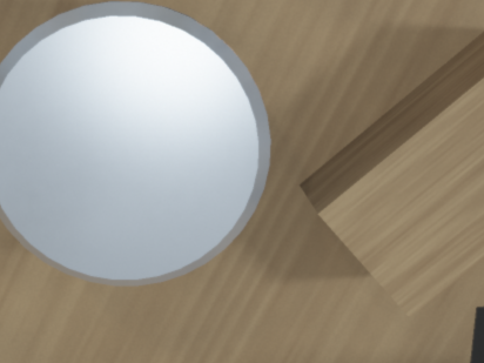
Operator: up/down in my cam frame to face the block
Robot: Up
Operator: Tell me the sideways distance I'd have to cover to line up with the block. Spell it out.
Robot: Right eight centimetres
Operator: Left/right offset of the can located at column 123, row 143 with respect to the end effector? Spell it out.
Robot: Left two centimetres
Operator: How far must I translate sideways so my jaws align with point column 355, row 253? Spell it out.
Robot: Right five centimetres
